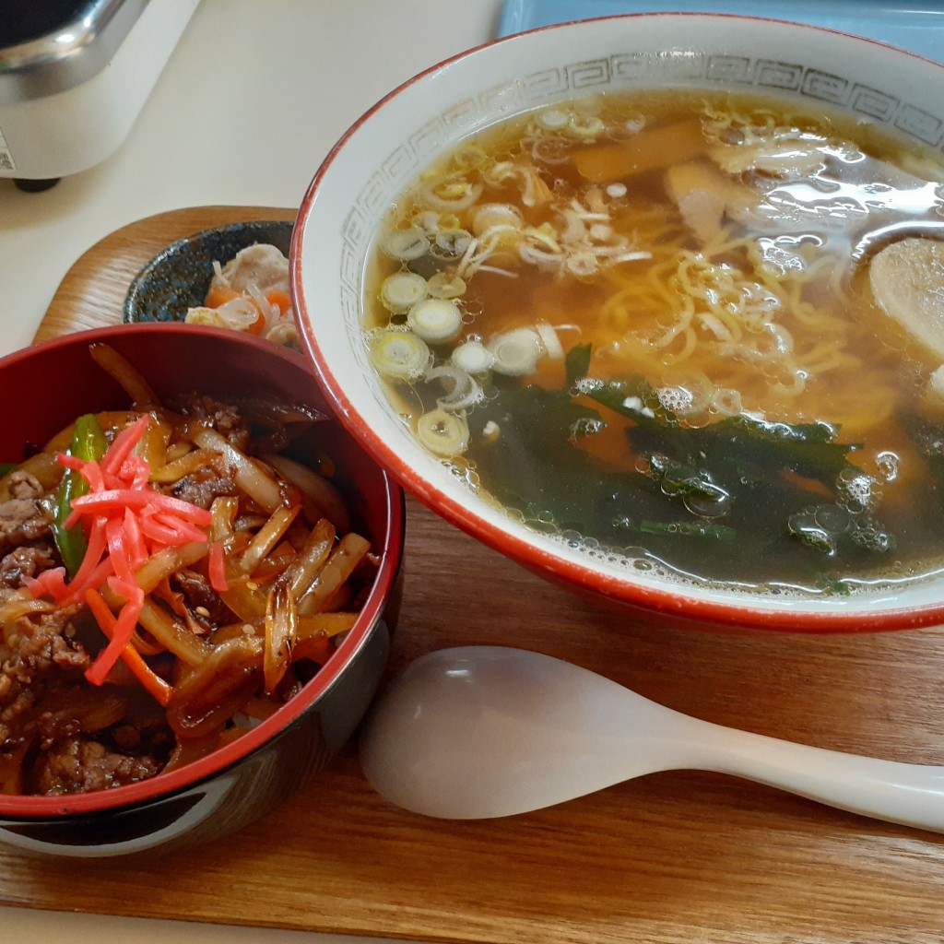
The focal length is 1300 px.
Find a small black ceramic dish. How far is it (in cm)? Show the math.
Position in the image: (194, 269)
Edges: (122, 312), (288, 220)
Size in pixels = sqrt((288 - 122)**2 + (312 - 220)**2) = 190 px
True size ~ 6.2 cm
Distance from the camera = focal length * true size / size in pixels = 1300 * 6.2 / 190 = 42.4 cm
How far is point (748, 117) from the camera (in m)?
0.421
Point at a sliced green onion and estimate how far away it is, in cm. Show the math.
Position in the image: (399, 354)
Edges: (370, 342), (429, 365)
Size in pixels = sqrt((429 - 370)**2 + (365 - 342)**2) = 63 px
True size ~ 1.7 cm
Distance from the camera = focal length * true size / size in pixels = 1300 * 1.7 / 63 = 35.1 cm
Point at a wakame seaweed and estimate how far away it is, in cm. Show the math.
Position in the image: (674, 477)
Edges: (474, 436), (893, 538)
Size in pixels = sqrt((893 - 474)**2 + (538 - 436)**2) = 431 px
True size ~ 11.3 cm
Distance from the camera = focal length * true size / size in pixels = 1300 * 11.3 / 431 = 34.1 cm
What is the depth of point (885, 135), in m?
0.409
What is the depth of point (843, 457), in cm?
34.6
